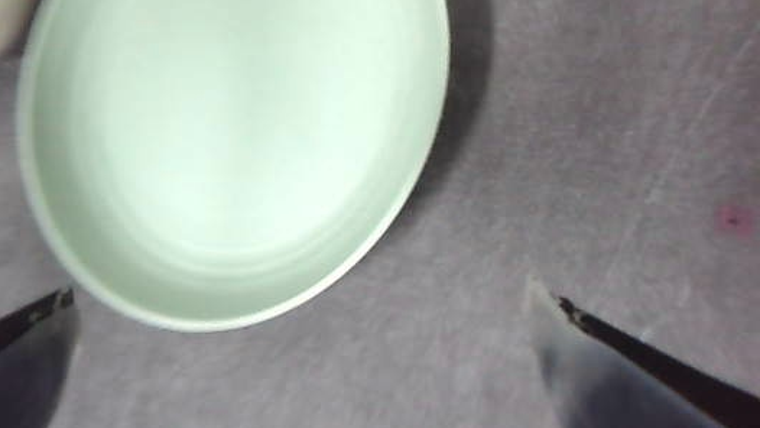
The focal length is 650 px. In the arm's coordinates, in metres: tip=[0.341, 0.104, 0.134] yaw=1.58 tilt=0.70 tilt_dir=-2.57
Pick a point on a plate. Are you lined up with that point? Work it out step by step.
Plate: at (231, 80)
Spot straight below the gripper: (436, 313)
Offset right in the image ~ -0.078 m
Offset up in the image ~ 0.094 m
Image right, in the arm's axes = (cos(yaw), sin(yaw)) = (cos(1.58), sin(1.58)) = (-0.009, 1.000)
Image up, in the arm's axes = (-sin(yaw), cos(yaw)) = (-1.000, -0.009)
Move = offset right * image right + offset up * image up = -0.078 * (-0.009, 1.000) + 0.094 * (-1.000, -0.009) = (-0.093, -0.079) m
New position = tip + move = (0.341, 0.104) + (-0.093, -0.079) = (0.248, 0.025) m
Length of the move = sqrt((-0.093)**2 + (-0.079)**2) = 0.122 m
Lined up (within 0.02 m)? 0.122 >= 0.02, so no
